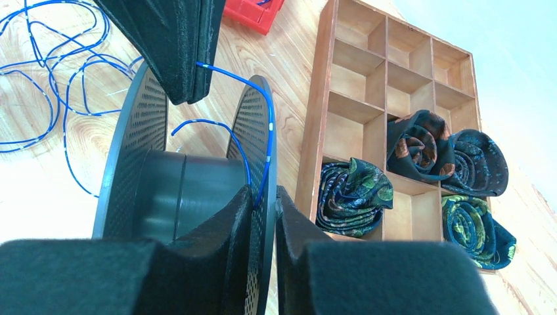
What's the spatial distance between the surface at column 313, row 207 and the surface at column 512, row 44? No need to be exact. Tell me briefly. -> Approximately 16 inches.
Estimate how far from the lens the surface at column 512, row 44 is. No need to be exact. Answer in a sentence. -> I'd estimate 17 inches.
What's the camera-distance offset of the surface at column 313, row 207 beyond the surface at column 317, row 256? No need to be exact. Tell me briefly. -> 10 inches, approximately.
